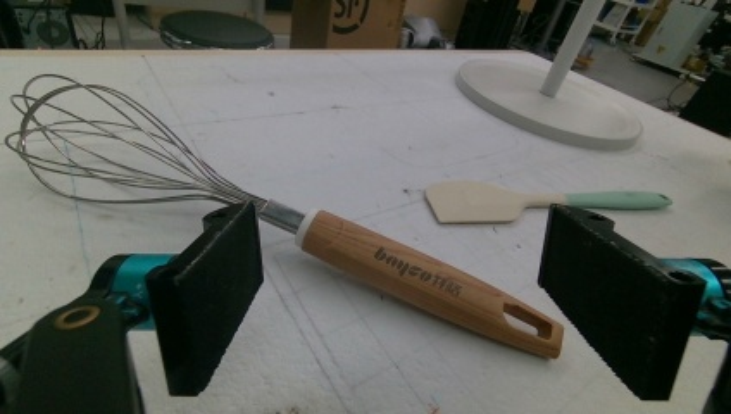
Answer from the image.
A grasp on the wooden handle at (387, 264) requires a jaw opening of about 2.1 cm.
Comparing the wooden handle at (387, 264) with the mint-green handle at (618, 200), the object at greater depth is the mint-green handle.
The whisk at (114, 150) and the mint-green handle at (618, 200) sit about 33.5 cm from each other.
